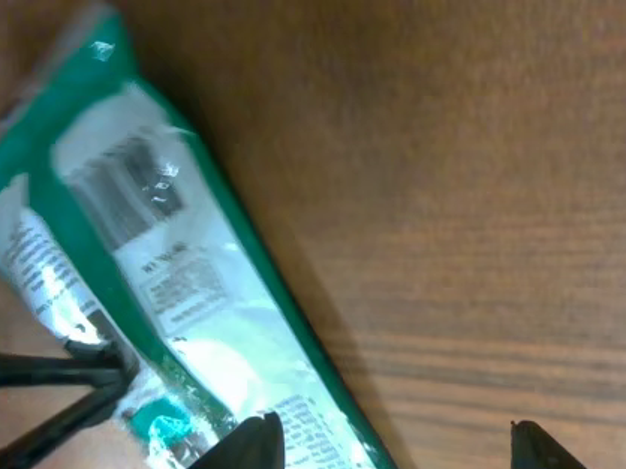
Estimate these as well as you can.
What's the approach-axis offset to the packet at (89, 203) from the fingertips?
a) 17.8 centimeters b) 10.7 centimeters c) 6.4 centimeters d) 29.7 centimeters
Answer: b
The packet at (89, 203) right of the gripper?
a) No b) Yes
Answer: a
